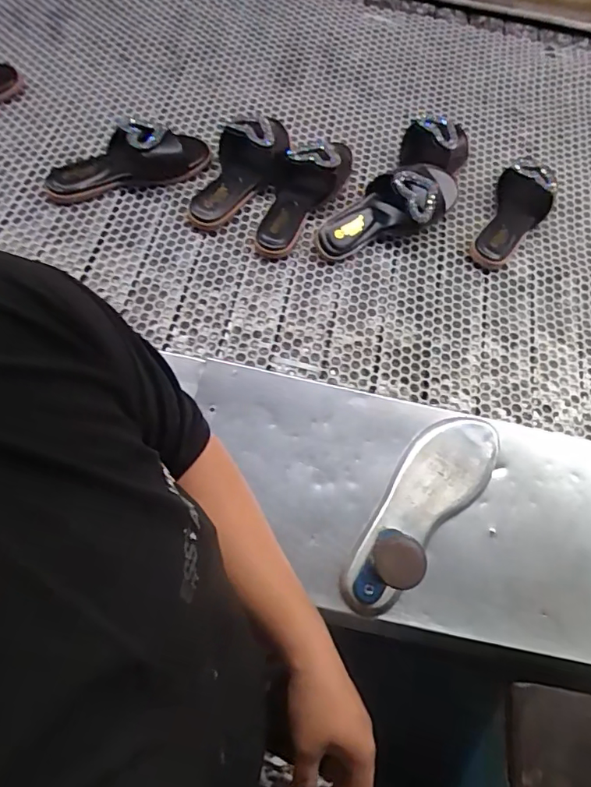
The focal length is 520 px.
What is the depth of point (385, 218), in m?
0.711
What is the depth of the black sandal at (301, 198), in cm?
75.5
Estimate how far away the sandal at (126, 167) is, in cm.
73.9
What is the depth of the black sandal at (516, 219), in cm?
78.3
